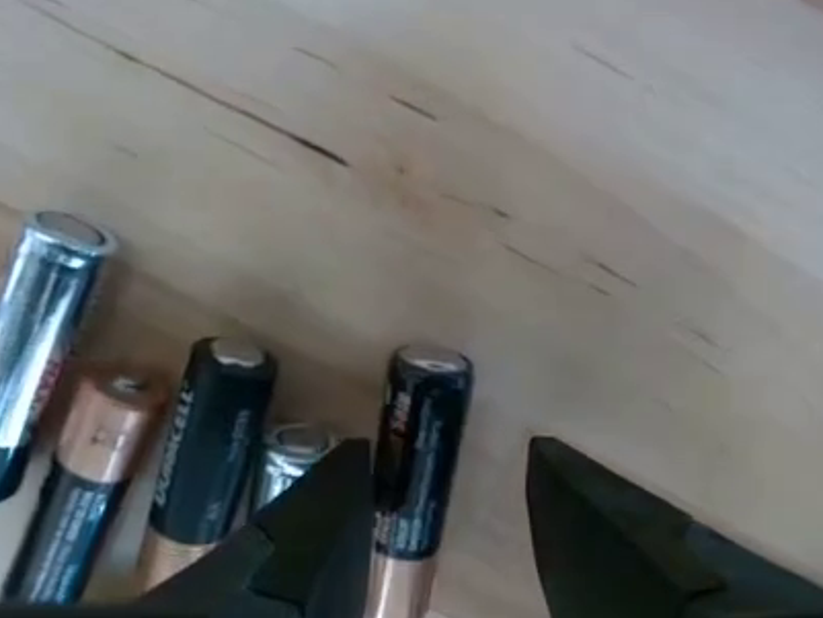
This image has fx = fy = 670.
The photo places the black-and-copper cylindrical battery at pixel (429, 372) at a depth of 10 centimeters.
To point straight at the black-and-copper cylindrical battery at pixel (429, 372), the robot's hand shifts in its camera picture up.
